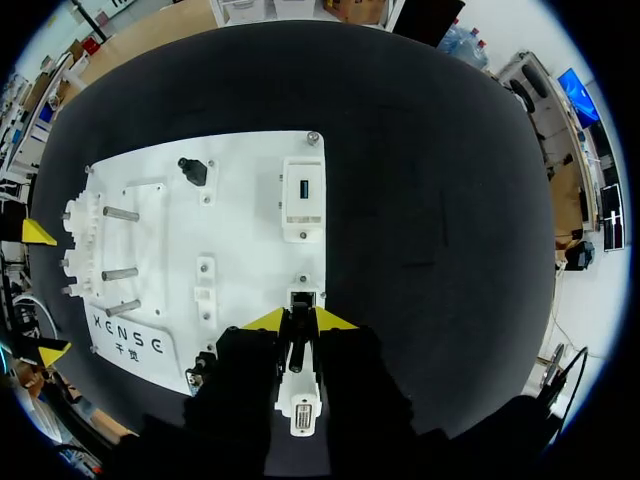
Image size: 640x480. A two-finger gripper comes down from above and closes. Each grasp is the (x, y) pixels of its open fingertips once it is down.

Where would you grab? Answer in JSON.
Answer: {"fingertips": [[185, 179], [221, 176]]}

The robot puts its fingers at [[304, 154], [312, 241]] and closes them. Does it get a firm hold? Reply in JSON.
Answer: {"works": true}

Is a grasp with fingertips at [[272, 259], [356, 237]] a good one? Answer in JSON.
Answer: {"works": false, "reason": "slips"}

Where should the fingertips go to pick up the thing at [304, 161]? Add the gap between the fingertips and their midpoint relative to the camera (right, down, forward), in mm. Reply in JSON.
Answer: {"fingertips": [[270, 196], [338, 196]], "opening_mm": 50, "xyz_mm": [-3, -28, 154]}

